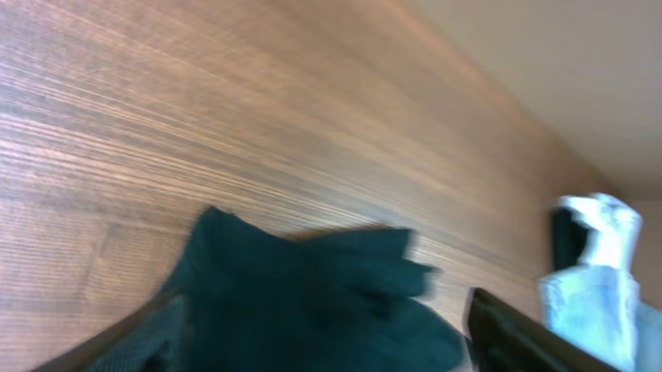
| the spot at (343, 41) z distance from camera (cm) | 30.1 |
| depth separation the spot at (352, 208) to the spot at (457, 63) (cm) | 10.9 |
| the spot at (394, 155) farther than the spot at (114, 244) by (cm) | 13.7 |
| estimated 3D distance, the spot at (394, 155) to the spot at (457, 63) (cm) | 16.5 |
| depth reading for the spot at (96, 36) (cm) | 19.4 |
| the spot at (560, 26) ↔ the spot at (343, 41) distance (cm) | 22.5 |
